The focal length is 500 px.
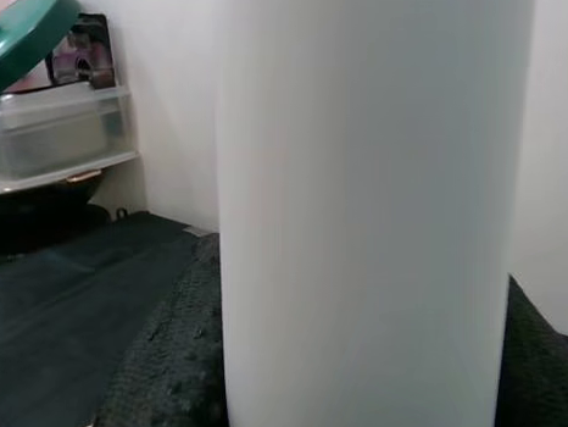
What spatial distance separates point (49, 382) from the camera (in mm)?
536

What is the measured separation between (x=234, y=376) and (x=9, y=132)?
0.932 m

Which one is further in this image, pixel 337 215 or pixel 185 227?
pixel 185 227

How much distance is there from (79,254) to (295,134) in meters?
0.840

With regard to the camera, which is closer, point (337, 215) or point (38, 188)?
point (337, 215)

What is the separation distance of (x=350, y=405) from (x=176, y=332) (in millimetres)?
24

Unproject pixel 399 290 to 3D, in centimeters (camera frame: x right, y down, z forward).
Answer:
(1.4, 1.0, 6.1)

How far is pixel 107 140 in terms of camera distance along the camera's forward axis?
1006 mm

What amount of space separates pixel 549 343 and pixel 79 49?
109.8 cm

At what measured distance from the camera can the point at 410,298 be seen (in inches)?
2.42

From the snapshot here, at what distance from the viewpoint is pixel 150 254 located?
804 mm

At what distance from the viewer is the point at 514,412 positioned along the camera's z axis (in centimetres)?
6.2

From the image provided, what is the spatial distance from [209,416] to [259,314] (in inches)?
0.53

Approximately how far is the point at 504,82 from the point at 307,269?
0.033 metres

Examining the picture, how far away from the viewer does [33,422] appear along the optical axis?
0.484 metres

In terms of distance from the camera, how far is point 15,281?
30.36 inches

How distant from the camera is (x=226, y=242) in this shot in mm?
63

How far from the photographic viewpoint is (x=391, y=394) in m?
0.059

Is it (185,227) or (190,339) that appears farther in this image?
(185,227)

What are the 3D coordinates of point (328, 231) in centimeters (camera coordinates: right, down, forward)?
(0.6, 0.2, 6.2)

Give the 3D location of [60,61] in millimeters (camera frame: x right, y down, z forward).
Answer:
(-483, -328, 1073)
